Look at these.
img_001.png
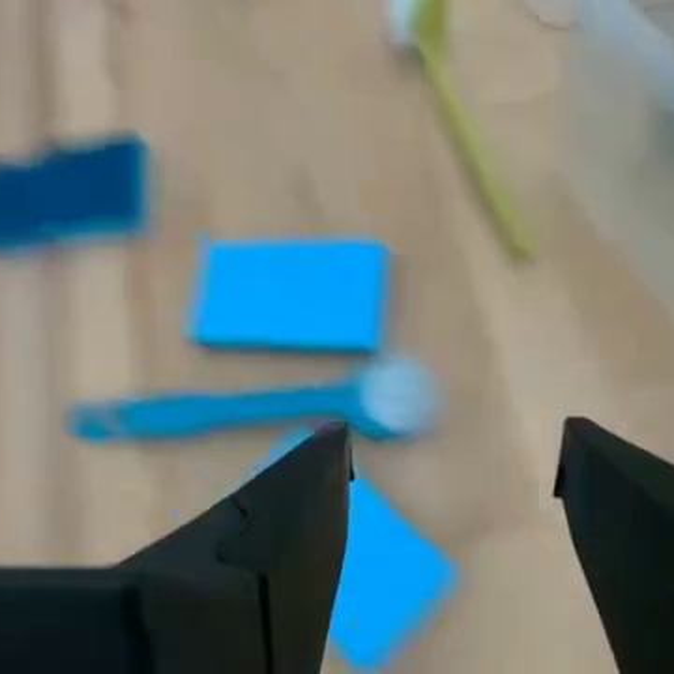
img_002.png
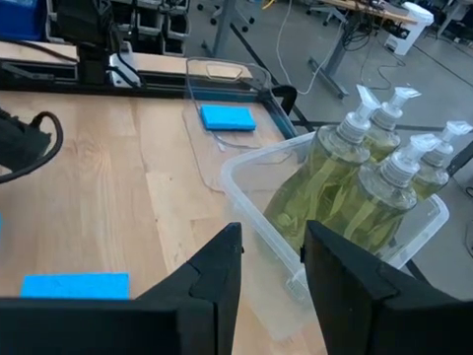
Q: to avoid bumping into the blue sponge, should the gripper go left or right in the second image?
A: Right.
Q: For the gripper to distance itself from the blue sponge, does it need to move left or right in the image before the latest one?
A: Right.
